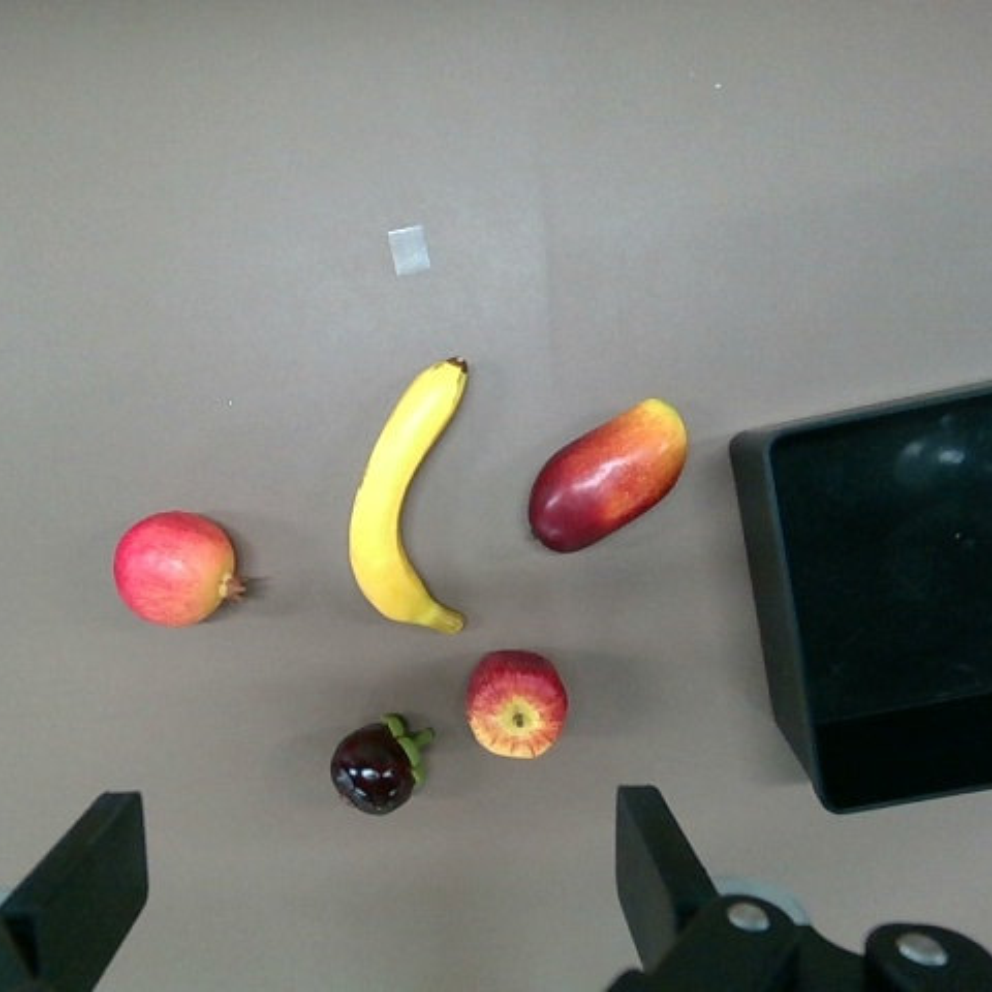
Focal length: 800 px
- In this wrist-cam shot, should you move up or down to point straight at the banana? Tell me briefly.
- The answer is up.
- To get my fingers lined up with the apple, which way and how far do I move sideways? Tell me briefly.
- My estimate is 2.3 in to the right.
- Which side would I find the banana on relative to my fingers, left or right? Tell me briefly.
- It's left for the banana.
